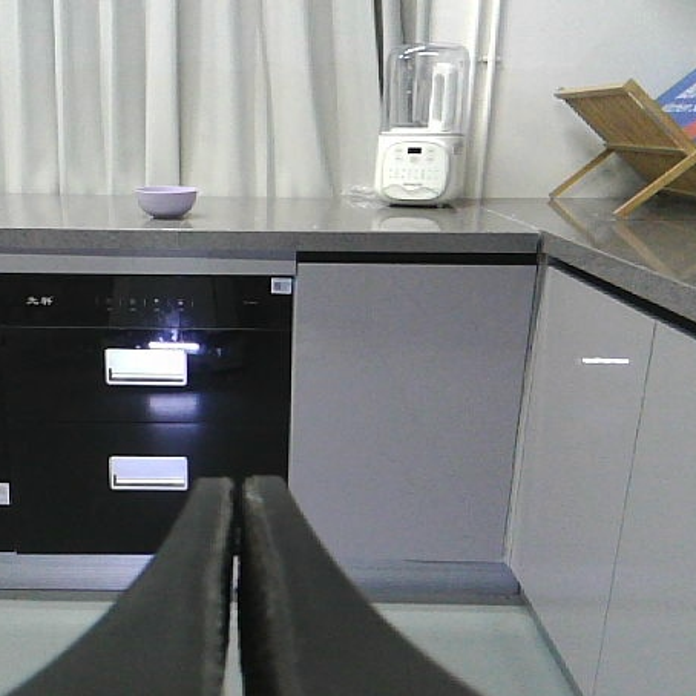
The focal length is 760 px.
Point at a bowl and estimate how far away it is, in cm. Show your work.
Pixel: (167, 201)
Edges: (138, 202), (195, 202)
Apparent span = 195 - 138 = 57 px
Real span ≈ 11.5 cm
Distance = focal length * real span / apparent span = 760 * 11.5 / 57 = 153.3 cm
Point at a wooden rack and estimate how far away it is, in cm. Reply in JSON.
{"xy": [649, 138], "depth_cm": 163.1}
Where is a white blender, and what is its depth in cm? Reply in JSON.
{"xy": [422, 129], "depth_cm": 176.9}
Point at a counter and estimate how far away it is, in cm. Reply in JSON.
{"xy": [213, 230], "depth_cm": 143.9}
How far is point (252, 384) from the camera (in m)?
1.55
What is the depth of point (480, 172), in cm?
200.0
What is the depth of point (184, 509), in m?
0.10
